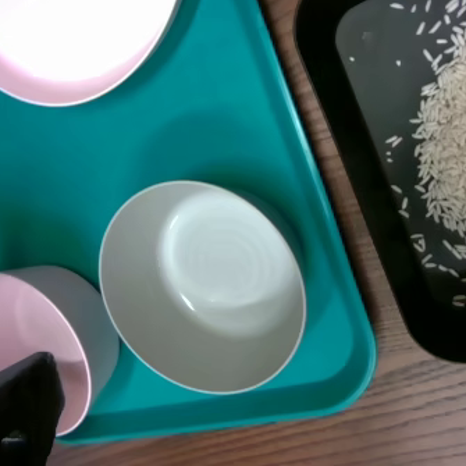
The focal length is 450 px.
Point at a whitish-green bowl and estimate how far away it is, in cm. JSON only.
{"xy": [202, 285], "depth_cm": 28.9}
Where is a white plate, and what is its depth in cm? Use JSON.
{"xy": [57, 28], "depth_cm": 27.3}
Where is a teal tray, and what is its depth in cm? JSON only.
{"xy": [313, 245], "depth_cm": 26.0}
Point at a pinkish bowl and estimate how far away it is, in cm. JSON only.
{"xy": [15, 344], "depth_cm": 34.8}
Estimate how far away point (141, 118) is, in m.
0.277
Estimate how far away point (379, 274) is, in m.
0.256
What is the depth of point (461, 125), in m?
0.219
